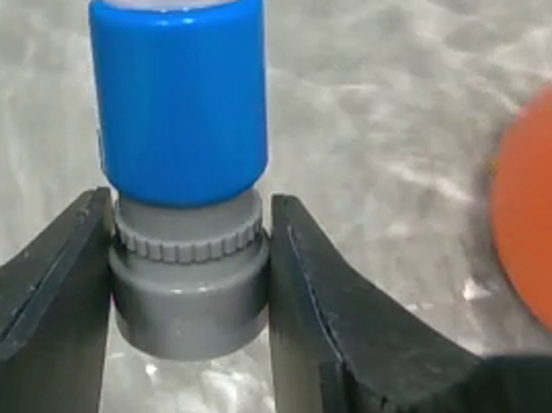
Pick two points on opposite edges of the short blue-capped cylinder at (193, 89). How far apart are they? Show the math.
True size: about 2.6 cm
Edge pixels: (96, 96), (262, 85)
Size in the image = sqrt((262 - 96)^2 + (96 - 85)^2) = 166 px
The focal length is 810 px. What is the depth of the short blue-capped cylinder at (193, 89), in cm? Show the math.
Depth = focal length * true size / size in the image = 810 * 2.6 / 166 = 12.7 cm
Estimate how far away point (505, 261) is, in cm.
38.4
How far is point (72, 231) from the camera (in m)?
0.120
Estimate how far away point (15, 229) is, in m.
0.379
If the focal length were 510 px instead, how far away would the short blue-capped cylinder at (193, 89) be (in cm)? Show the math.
Depth = focal length * true size / size in the image = 510 * 2.6 / 166 = 8.0 cm
